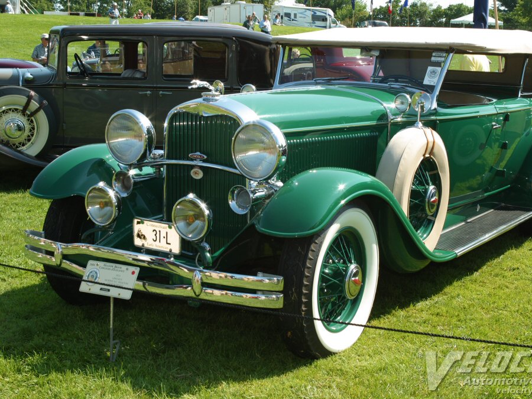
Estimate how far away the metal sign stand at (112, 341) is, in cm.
310.4
